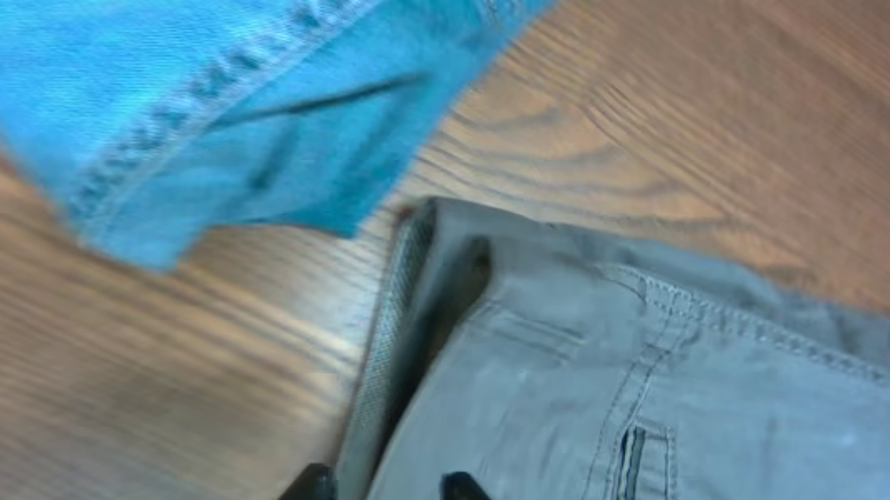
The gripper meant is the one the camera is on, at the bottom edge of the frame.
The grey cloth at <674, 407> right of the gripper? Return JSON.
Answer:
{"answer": true}
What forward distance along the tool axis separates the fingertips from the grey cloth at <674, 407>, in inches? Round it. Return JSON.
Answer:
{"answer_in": 5}
